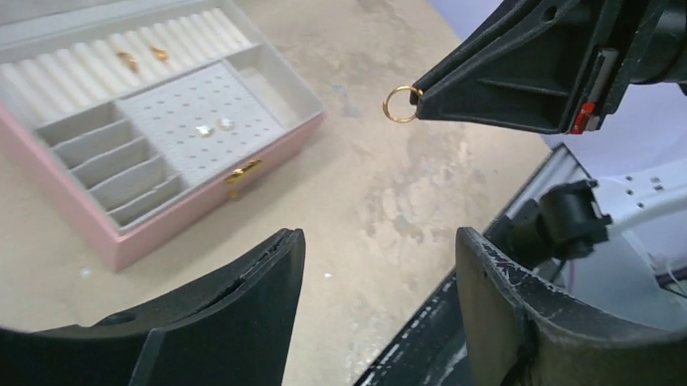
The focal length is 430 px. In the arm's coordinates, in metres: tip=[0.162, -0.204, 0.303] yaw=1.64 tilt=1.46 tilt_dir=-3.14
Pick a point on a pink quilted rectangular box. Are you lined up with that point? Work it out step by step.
Pink quilted rectangular box: at (144, 102)
Where the gripper would land, going straight down: (212, 367)
Error right in the picture ~ -0.114 m
Error up in the picture ~ 0.182 m
Picture right, in the arm's axes = (cos(yaw), sin(yaw)) = (cos(1.64), sin(1.64)) = (-0.069, 0.998)
Picture up, in the arm's axes = (-sin(yaw), cos(yaw)) = (-0.998, -0.069)
Move = error right * picture right + error up * picture up = -0.114 * (-0.069, 0.998) + 0.182 * (-0.998, -0.069) = (-0.174, -0.126) m
Target = tip + move = (0.162, -0.204) + (-0.174, -0.126) = (-0.012, -0.330) m
Length of the move = sqrt((-0.174)**2 + (-0.126)**2) = 0.215 m
Lined up (within 0.02 m)? 0.215 >= 0.02, so no
